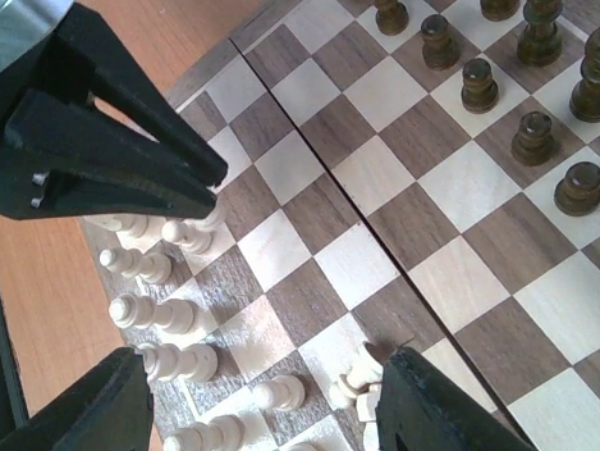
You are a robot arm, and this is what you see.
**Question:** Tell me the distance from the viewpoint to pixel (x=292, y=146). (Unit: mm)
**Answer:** Around 256 mm.

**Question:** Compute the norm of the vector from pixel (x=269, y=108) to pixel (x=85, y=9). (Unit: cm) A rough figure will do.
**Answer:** Around 12 cm.

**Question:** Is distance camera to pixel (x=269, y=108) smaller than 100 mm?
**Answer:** No.

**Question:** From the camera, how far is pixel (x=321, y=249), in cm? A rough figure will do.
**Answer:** Around 24 cm.

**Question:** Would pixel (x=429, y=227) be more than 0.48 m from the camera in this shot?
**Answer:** No.

